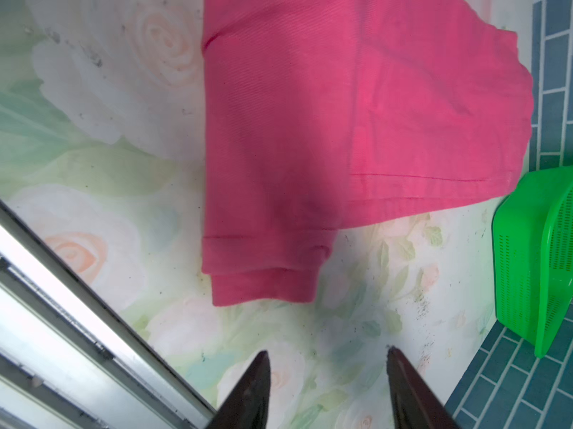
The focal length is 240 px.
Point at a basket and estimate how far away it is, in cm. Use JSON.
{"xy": [540, 218], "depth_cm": 41.5}
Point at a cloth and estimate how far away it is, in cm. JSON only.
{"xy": [369, 102], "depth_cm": 22.3}
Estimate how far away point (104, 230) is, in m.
0.15
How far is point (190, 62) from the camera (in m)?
0.16
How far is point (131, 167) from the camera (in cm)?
15.2
